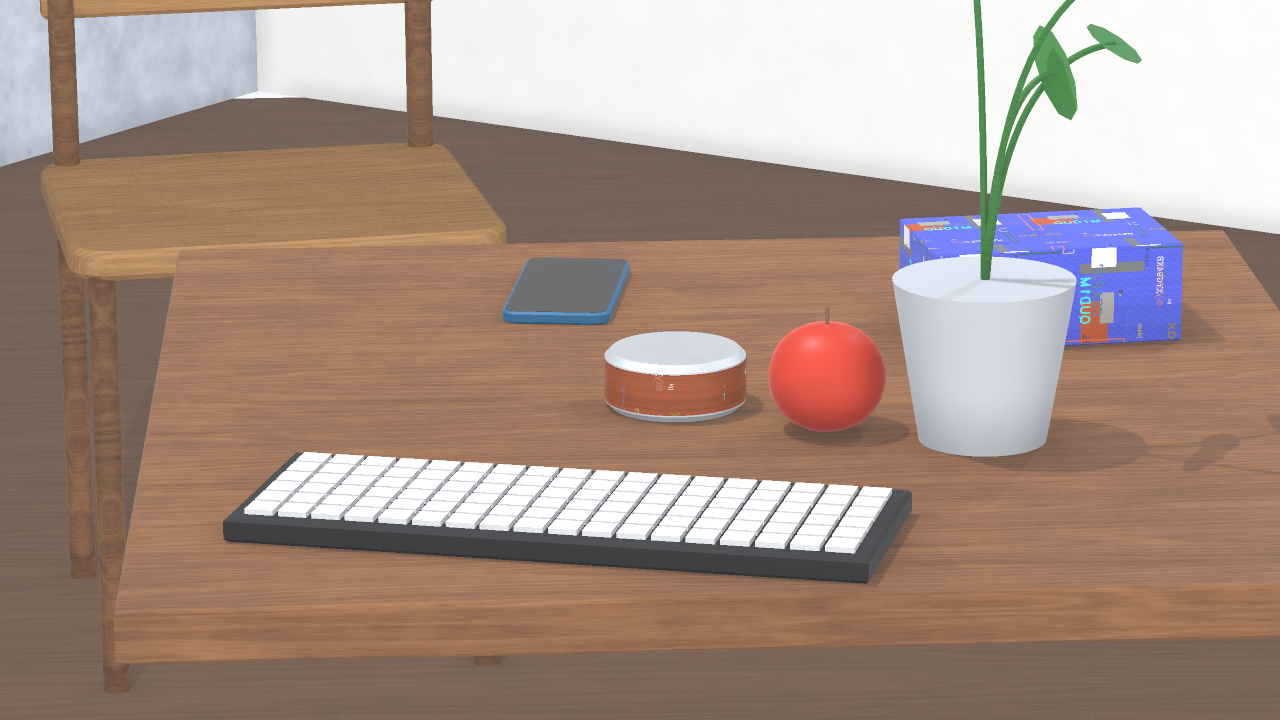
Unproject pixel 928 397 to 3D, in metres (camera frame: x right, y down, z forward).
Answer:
(0.167, 0.022, 2.741)

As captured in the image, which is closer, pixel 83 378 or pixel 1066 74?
pixel 1066 74

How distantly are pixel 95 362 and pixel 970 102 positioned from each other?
238.8 cm

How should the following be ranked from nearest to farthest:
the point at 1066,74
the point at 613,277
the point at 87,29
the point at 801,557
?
the point at 801,557 < the point at 1066,74 < the point at 613,277 < the point at 87,29

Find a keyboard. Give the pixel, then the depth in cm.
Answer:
(574, 517), 257.5 cm

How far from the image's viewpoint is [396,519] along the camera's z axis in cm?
257.6

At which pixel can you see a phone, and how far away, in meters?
(566,291), 3.077 meters

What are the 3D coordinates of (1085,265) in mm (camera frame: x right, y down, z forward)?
(278, -59, 2958)

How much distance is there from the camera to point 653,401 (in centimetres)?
280.7

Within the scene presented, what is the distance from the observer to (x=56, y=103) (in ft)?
16.45

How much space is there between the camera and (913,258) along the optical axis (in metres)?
3.00

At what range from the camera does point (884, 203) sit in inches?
267.54

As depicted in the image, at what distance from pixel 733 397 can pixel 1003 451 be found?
6.99 inches

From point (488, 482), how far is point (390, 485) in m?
0.05

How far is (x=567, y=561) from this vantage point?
2549 millimetres

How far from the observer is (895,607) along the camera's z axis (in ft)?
8.20

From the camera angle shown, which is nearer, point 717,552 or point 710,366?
point 717,552

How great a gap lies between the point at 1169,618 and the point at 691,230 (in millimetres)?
4157

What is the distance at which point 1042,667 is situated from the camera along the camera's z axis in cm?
485.0
